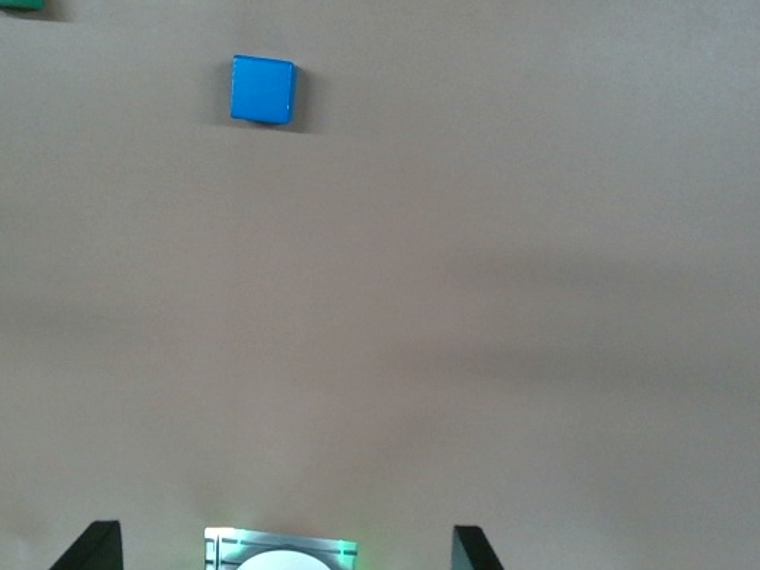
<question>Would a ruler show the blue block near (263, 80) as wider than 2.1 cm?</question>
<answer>yes</answer>
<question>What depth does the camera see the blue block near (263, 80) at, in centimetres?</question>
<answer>The depth is 47.0 cm.</answer>
